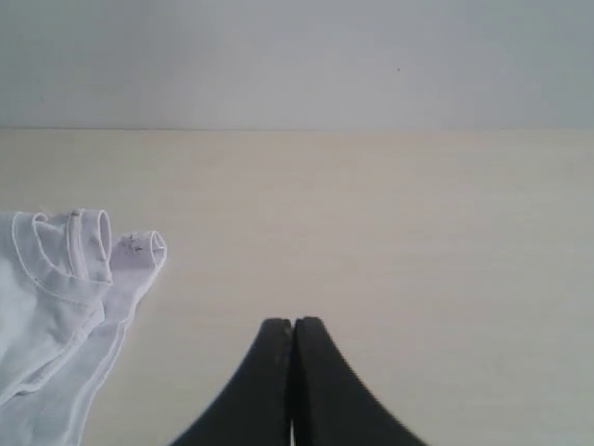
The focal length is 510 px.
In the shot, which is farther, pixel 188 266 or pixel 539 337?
pixel 188 266

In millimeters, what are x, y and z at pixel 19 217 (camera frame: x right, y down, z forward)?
(-226, -5, 419)

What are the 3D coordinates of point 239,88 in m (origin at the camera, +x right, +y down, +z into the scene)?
(-0.072, -0.168, 0.637)

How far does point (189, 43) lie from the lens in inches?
23.72

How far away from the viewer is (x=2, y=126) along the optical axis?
68.0 cm

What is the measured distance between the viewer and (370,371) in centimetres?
34.3

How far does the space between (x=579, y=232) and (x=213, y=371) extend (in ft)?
1.145

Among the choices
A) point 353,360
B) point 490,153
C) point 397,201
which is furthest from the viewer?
point 490,153

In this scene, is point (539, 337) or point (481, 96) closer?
point (539, 337)

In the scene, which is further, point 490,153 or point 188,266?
point 490,153

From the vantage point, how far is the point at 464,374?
340 mm

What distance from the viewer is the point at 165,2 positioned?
574mm

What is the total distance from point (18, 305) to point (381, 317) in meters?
0.264

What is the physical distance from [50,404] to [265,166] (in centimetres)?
33.8

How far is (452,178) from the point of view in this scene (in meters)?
0.559

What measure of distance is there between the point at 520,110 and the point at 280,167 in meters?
0.307

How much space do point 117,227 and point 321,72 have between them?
0.305 metres

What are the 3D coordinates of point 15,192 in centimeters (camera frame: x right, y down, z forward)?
(-29.3, -3.2, 53.4)

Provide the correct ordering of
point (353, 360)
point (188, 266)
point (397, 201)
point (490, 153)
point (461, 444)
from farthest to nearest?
point (490, 153)
point (397, 201)
point (188, 266)
point (353, 360)
point (461, 444)

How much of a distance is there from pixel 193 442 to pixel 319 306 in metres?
0.327

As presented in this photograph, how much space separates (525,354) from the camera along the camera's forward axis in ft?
1.163

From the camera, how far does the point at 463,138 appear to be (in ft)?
2.112

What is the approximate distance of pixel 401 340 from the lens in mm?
365
